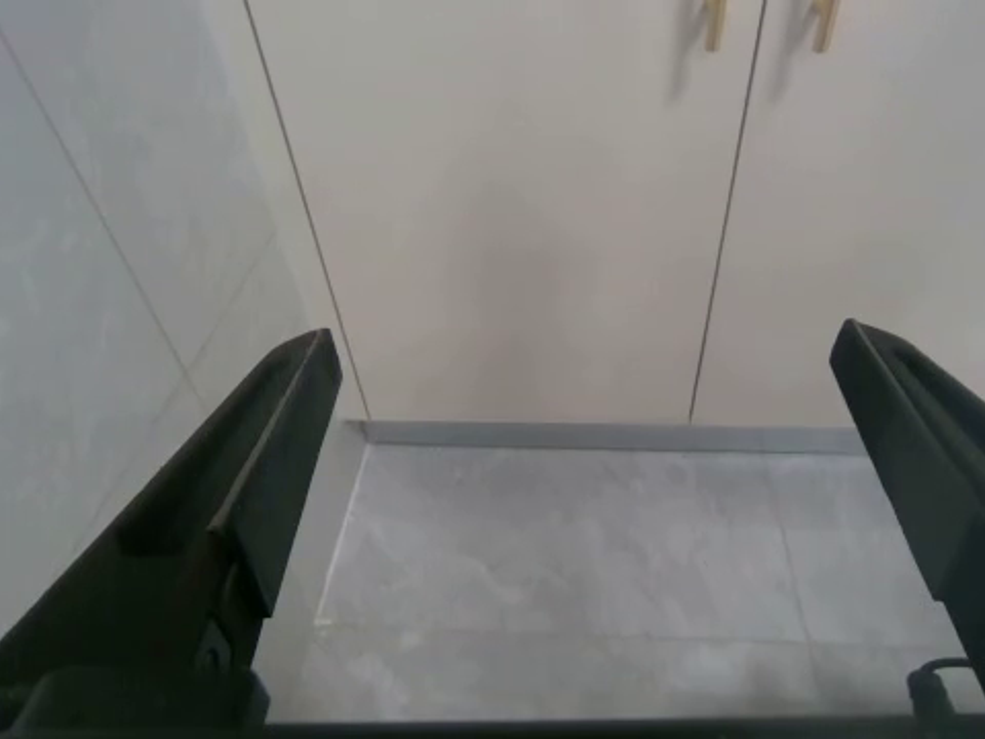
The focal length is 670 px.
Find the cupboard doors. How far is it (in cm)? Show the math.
Pixel: (708, 185)
Edges: (308, 211), (725, 211)
Apparent size = 725 − 308 = 417 px
Physical size ≈ 36.7 cm
Distance = focal length × physical size ÷ apparent size = 670 × 36.7 ÷ 417 = 59.0 cm
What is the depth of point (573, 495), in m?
0.805
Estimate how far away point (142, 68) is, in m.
0.444
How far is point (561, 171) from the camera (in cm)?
55.8
